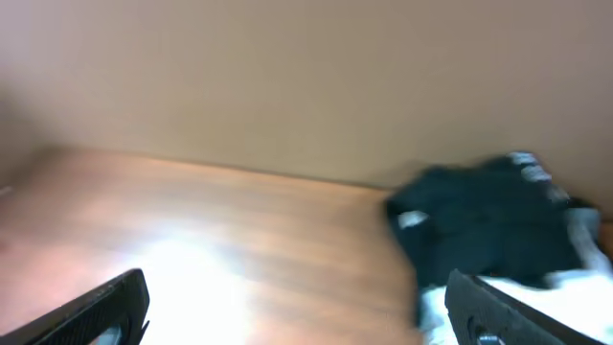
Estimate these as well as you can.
Prompt: How far must the end effector move forward until its tips are level with the black garment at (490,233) in centimeters? Round it.
Response: 24cm

Prompt: What's the lateral misalignment of the black garment relative to the jaws in centimeters? Round it.
Response: right: 22cm

